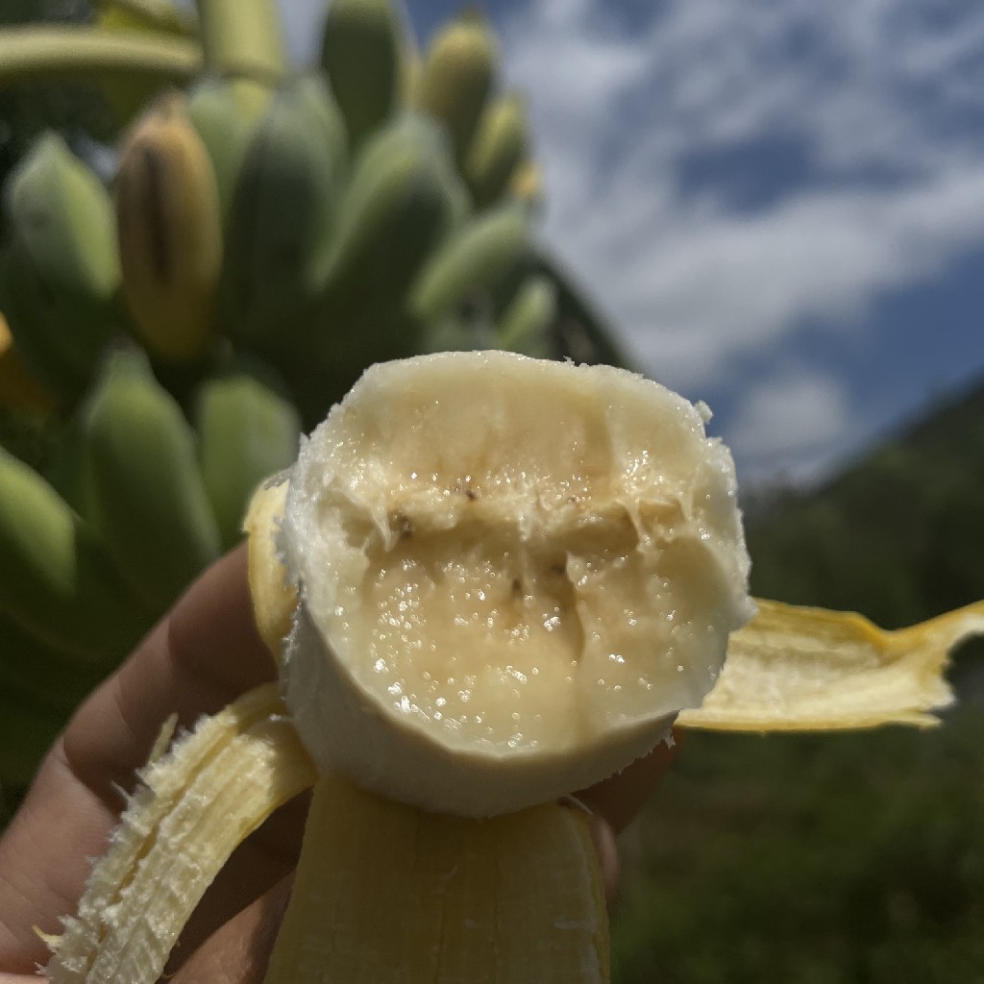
Give me the range from the camera to the yellow-green banana on bunch at (283, 222). Measure in cm. Tell me briefly.
Approximately 49.3 centimetres.
How far should the jaws open to grab the yellow-green banana on bunch at (283, 222)? Measure in cm. Tell me briefly.
Close to 3.7 centimetres.
